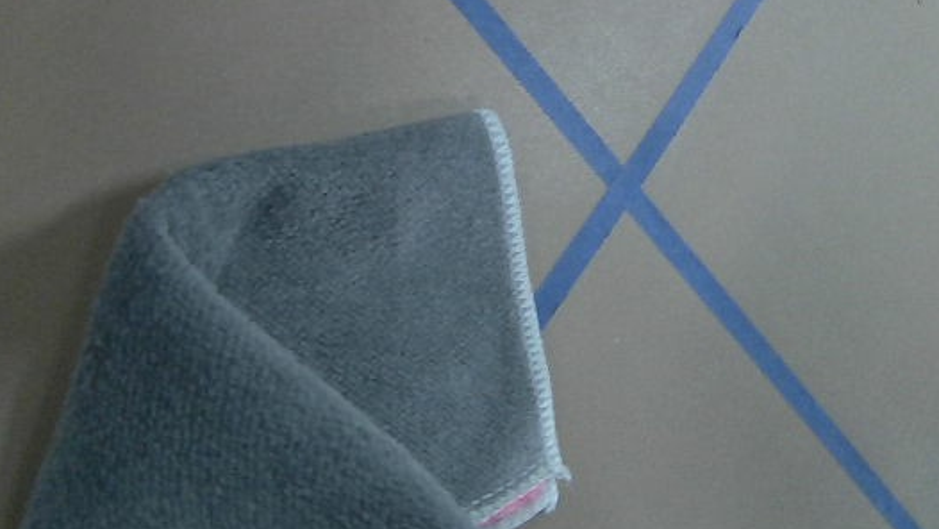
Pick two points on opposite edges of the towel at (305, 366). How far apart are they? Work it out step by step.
Physical size ≈ 13.2 cm
Endpoints: (79, 366), (545, 366)
Size in pixels = 545 - 79 = 466 px
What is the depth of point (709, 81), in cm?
30.5
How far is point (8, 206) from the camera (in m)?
0.192
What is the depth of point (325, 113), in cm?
23.0
